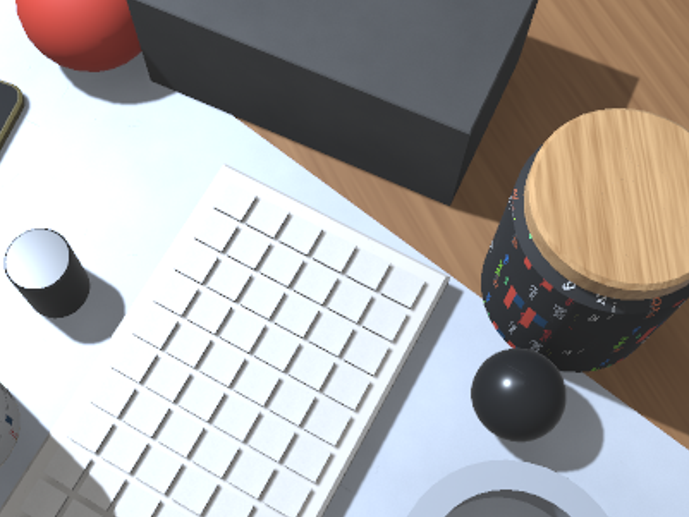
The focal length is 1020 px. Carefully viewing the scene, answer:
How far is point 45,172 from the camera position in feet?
1.76

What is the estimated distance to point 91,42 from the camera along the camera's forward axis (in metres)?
0.51

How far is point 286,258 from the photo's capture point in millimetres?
503

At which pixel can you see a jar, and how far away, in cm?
(605,237), 40.1 cm

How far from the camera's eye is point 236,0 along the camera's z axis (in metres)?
0.48

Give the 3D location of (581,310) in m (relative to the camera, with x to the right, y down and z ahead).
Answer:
(0.095, 0.021, 0.418)

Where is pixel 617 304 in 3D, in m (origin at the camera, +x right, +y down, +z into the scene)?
(0.107, 0.018, 0.410)

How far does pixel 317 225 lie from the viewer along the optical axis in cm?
50.9

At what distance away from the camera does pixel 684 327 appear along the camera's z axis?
51.3cm

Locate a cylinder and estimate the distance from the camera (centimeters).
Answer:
(47, 272), 47.0 centimeters

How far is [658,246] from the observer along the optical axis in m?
0.40

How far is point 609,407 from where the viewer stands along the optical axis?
1.629ft
